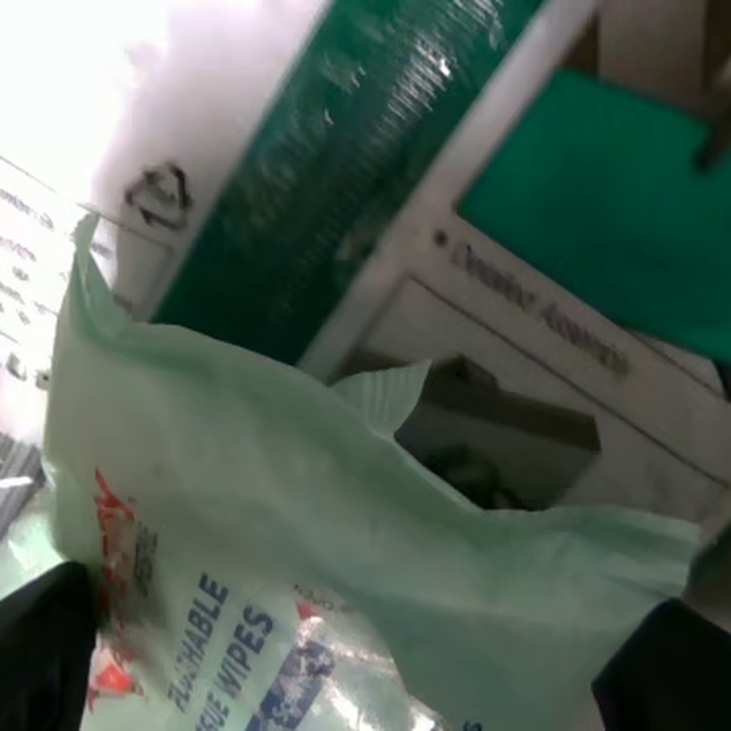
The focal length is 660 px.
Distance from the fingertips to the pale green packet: 2cm.
